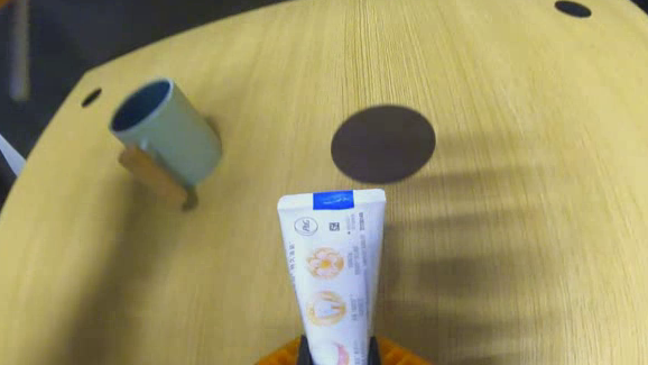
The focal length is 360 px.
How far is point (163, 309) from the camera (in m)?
0.255
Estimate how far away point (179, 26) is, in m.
0.580
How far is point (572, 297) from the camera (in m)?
0.186
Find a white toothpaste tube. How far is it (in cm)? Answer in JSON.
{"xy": [334, 265], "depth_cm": 11.4}
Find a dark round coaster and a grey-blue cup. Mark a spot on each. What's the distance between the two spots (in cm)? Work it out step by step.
Dark round coaster: pixel (383, 144), depth ~ 30.1 cm
Grey-blue cup: pixel (167, 129), depth ~ 27.2 cm
Gap in the image plane ~ 18.0 cm
Depth gap = 30.1 - 27.2 = 2.9 cm
Distance = sqrt(gap in the image plane**2 + depth gap**2) = sqrt(18.0**2 + 2.9**2) = 18.2 cm
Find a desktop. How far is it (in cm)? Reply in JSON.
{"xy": [565, 222], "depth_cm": 21.8}
